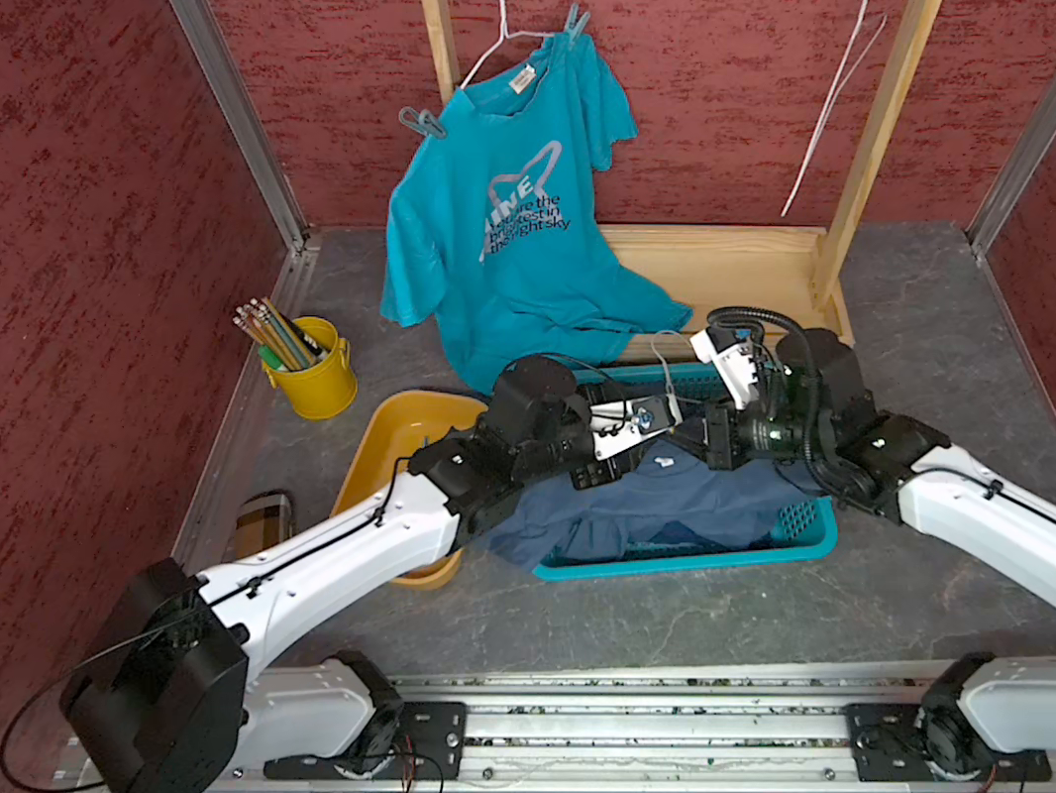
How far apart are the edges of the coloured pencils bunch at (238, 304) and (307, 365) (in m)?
0.116
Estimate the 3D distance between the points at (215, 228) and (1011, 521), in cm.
103.2
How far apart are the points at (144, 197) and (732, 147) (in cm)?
80.7
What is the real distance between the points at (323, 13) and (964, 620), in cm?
110.8
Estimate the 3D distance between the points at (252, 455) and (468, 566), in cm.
35.8
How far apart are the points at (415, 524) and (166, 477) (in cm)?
56.5
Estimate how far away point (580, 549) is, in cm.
83.2
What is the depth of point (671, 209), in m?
1.234
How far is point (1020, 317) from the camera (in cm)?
116.7
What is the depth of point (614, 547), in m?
0.829
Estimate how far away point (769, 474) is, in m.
0.812
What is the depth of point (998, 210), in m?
1.210
